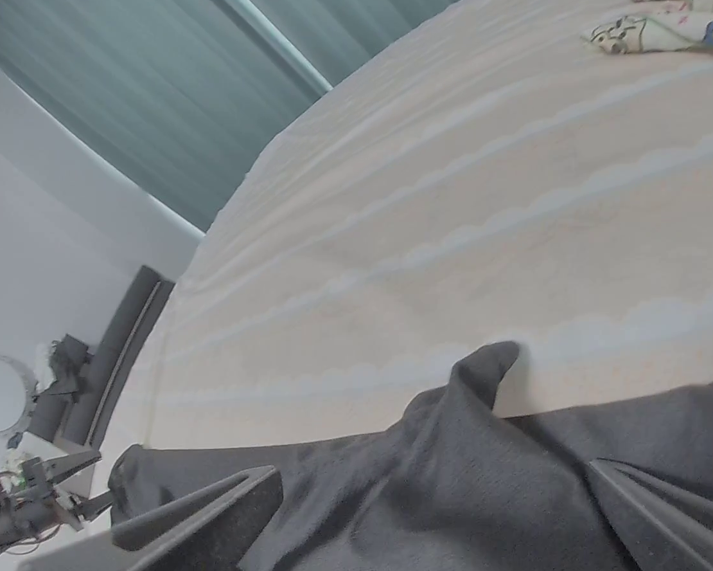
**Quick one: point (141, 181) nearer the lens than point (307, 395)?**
no

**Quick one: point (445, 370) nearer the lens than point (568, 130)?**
yes

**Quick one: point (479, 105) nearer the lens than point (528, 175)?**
no

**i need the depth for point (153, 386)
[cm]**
about 55.4 centimeters

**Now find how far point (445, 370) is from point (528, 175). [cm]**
about 12.1 centimeters

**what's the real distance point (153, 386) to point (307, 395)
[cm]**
about 49.6 centimeters

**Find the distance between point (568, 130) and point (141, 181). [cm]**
about 265.5 centimeters

